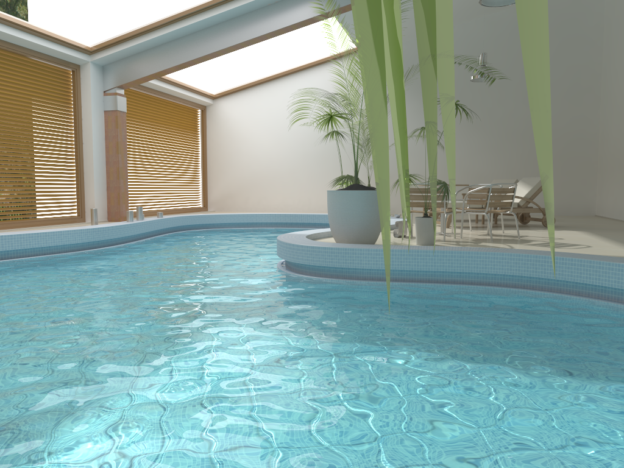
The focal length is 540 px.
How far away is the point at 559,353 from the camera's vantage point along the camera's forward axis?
305 cm

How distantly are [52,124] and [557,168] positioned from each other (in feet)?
37.0

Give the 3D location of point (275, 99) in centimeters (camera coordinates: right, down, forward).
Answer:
(-100, -370, 1489)

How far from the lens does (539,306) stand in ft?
13.9

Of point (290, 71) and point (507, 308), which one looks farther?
point (290, 71)

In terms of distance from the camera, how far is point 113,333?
3472 millimetres

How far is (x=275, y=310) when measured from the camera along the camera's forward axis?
4.11 metres

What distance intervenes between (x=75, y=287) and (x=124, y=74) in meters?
6.66

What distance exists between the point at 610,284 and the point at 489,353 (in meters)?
1.93

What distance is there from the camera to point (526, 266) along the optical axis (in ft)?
16.0

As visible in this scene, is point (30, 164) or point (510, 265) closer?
point (510, 265)

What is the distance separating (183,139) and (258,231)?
4.72m

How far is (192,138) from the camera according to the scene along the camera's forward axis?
601 inches

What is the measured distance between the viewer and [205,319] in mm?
3824

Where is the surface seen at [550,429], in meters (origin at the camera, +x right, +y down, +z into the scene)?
(0.92, 0.75, 2.08)

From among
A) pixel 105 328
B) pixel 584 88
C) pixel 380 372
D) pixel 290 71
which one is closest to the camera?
pixel 380 372

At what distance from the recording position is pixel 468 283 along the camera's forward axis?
5.23 meters

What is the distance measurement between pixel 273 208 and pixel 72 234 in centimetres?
782

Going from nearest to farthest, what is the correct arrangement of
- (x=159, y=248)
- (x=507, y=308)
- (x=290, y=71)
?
1. (x=507, y=308)
2. (x=159, y=248)
3. (x=290, y=71)

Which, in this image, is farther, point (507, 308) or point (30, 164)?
point (30, 164)

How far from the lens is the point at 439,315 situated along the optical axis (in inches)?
155

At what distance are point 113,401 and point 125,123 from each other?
9.45m

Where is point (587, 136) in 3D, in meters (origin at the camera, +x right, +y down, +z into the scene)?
(6.61, -2.33, 12.95)
